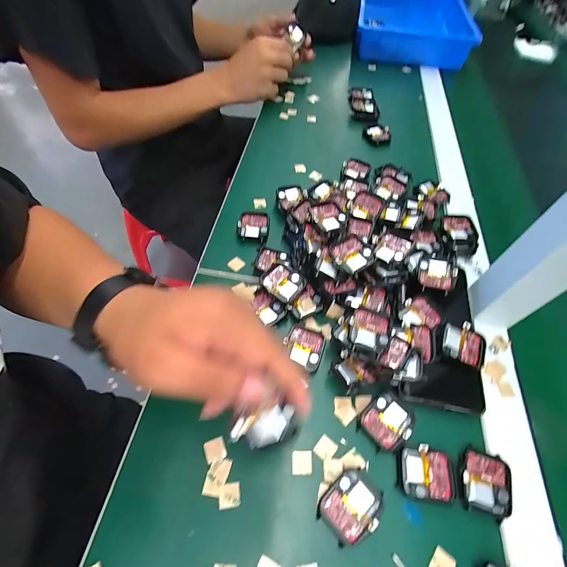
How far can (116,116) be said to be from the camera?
514mm

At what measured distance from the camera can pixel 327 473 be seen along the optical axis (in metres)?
0.26

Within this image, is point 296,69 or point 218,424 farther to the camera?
point 296,69

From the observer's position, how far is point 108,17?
463 millimetres

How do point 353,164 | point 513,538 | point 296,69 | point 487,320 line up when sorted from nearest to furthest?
point 513,538, point 487,320, point 353,164, point 296,69

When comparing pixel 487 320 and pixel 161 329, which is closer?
pixel 161 329

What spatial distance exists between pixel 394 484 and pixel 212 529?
14.3cm

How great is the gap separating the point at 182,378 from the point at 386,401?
18.8 cm

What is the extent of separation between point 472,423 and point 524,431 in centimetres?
5.6

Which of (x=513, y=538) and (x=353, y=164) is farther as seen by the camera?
(x=353, y=164)

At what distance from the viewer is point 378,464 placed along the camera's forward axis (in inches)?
10.17

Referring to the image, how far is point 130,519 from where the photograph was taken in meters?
0.23

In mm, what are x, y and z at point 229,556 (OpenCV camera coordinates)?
(-38, 194, 225)

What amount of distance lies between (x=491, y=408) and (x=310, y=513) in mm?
181

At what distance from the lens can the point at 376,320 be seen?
11.49 inches

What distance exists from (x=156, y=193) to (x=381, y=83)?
1.810 feet

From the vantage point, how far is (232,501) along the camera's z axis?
242 mm

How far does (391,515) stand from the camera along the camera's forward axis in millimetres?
239

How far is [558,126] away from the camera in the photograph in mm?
1060

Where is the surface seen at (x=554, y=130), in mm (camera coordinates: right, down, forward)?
(921, -521, 1073)

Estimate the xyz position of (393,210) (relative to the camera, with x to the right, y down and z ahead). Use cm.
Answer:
(13.6, -9.0, 38.9)

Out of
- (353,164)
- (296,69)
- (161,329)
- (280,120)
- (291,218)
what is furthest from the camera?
(296,69)

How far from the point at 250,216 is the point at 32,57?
0.38 metres
